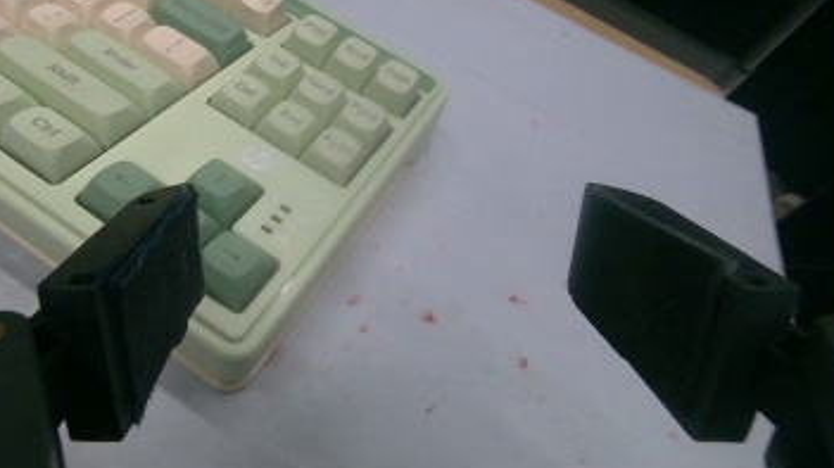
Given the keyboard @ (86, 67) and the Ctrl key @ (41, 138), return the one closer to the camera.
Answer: The Ctrl key is nearer the lens.
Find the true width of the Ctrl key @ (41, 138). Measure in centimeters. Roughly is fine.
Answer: About 2 centimeters across.
